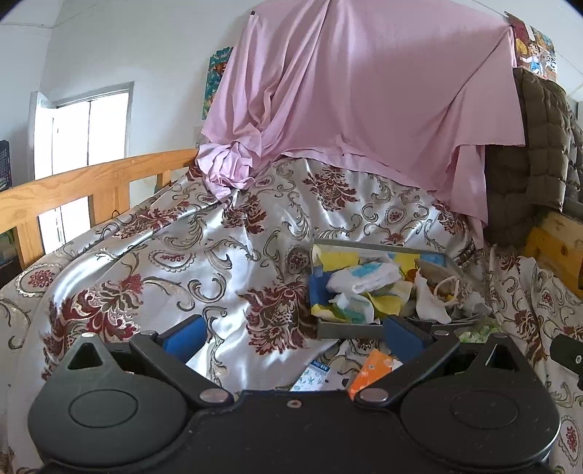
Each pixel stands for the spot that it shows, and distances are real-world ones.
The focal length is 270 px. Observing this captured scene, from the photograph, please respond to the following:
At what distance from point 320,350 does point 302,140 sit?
33.37 inches

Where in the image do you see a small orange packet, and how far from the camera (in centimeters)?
(371, 370), 29.1 centimeters

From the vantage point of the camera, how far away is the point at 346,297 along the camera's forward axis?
40.2 cm

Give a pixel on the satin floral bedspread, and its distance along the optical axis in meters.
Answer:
(145, 263), 0.326 meters

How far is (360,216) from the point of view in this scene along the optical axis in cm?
68.6

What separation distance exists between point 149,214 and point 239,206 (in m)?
0.25

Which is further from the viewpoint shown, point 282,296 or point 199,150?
point 199,150

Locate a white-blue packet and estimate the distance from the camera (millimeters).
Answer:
(310, 376), 285 millimeters

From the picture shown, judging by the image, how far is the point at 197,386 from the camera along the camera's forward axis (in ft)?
0.20

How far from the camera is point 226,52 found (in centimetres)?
98.5

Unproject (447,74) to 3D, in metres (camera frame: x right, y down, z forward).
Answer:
(0.645, -0.754, 0.841)

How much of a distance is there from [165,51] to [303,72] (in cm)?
78.4

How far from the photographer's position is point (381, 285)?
0.42m

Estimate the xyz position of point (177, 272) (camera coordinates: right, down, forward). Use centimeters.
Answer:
(-16.2, 2.8, 35.0)

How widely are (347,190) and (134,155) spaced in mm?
1204

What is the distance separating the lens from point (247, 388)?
275mm

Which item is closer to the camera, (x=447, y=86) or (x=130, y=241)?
(x=130, y=241)

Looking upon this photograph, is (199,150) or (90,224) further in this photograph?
(199,150)

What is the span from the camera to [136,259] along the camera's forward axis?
1.093 ft

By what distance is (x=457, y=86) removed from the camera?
33.20 inches

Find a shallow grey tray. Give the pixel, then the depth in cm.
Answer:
[350,329], 38.5 cm
